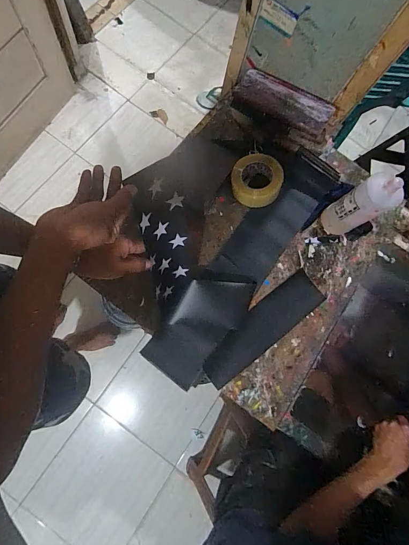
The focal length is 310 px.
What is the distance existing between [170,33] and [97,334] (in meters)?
1.69

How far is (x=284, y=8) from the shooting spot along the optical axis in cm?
62.5

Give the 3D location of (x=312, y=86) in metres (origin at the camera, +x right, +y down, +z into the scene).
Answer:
(0.269, -0.467, 0.726)

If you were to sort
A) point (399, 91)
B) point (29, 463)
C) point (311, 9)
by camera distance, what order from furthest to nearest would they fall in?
point (29, 463), point (399, 91), point (311, 9)

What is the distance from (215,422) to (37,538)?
29.65 inches

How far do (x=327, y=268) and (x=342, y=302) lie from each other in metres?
0.09

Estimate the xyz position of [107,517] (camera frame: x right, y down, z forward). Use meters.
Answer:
(-0.368, 0.918, 1.246)

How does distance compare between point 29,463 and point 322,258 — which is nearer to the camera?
point 322,258

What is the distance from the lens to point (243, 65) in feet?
2.59

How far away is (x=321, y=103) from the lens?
0.73 metres

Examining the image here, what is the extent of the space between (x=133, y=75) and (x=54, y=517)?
202.6cm

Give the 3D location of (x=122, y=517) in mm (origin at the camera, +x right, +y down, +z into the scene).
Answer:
(-311, 916, 1245)

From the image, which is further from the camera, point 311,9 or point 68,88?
point 68,88

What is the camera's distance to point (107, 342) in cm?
131.7

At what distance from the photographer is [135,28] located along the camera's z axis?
64.17 inches

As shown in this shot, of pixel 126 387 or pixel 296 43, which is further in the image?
pixel 126 387

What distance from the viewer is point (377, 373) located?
3.473 ft

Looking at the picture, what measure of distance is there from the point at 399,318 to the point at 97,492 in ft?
4.29

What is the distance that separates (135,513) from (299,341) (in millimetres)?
1012

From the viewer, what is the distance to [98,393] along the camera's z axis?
4.285 feet

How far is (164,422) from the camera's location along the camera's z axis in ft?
4.29

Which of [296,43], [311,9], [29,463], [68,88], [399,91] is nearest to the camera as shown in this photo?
[311,9]

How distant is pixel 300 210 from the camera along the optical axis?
0.80 metres
